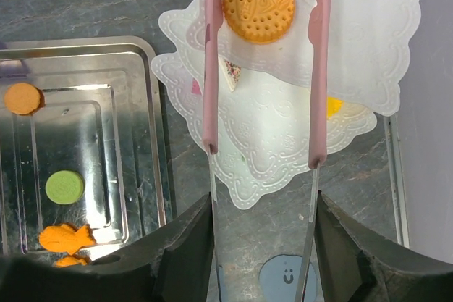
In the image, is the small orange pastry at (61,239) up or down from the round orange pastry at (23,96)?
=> down
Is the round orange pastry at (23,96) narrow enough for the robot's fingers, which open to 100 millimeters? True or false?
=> true
